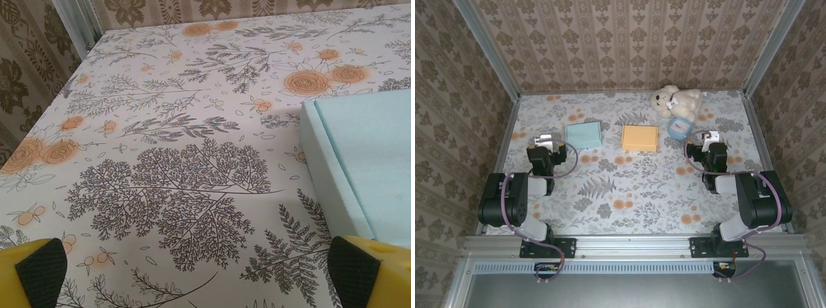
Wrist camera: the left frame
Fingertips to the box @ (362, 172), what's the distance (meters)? 0.102 meters
